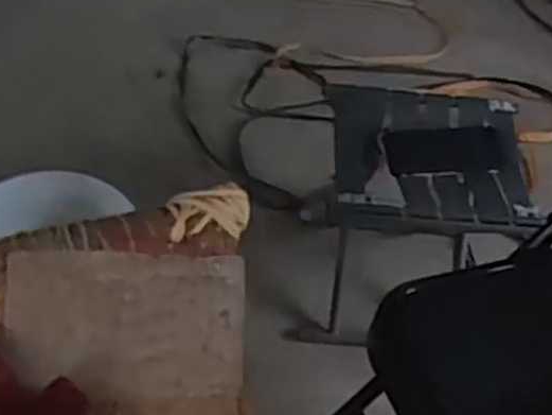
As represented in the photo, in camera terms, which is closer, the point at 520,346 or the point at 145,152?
the point at 520,346

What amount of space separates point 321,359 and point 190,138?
49.9 centimetres

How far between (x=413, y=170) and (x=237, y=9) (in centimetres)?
89.6

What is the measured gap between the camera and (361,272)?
1338 millimetres

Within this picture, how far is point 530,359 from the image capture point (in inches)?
28.51

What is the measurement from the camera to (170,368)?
0.62 m

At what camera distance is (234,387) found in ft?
1.98

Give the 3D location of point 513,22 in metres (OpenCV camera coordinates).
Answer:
(0.608, -0.472, 2.043)

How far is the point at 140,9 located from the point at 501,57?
2.678 feet

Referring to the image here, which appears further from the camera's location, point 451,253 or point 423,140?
point 451,253

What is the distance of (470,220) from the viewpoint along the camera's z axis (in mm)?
1044

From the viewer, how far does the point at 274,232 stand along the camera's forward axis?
4.461ft

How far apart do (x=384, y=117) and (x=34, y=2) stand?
0.85 m

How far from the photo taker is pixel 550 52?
6.077ft

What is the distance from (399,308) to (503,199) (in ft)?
1.30

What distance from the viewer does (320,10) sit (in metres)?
1.90

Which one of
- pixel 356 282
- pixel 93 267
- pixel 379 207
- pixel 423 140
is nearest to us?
pixel 93 267

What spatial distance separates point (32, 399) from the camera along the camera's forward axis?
581 millimetres

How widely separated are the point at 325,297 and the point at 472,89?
2.297 feet

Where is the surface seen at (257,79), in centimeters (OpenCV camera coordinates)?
(-3.6, -25.7, 160.7)

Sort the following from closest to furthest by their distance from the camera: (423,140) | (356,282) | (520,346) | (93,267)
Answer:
(93,267) < (520,346) < (423,140) < (356,282)

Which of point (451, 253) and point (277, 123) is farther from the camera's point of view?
point (277, 123)

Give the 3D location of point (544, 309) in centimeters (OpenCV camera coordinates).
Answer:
(26.0, 9.9, 77.5)
